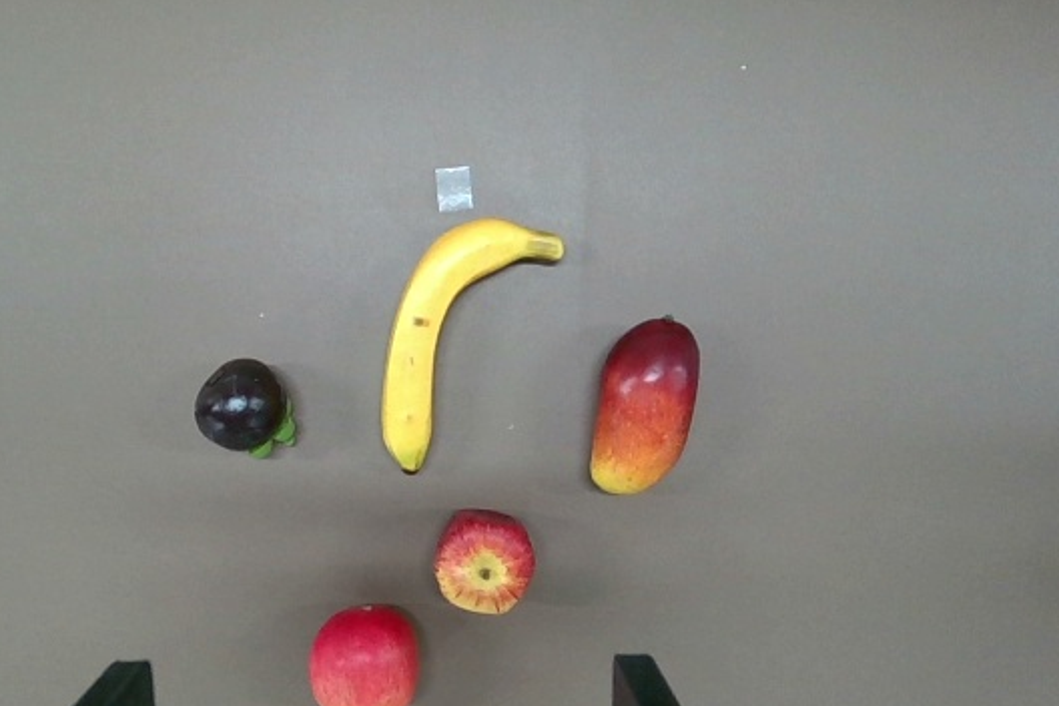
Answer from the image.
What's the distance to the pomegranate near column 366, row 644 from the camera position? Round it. 51 cm
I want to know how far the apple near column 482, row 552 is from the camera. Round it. 50 cm
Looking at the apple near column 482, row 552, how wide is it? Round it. 6 cm
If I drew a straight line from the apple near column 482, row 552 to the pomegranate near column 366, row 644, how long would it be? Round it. 10 cm
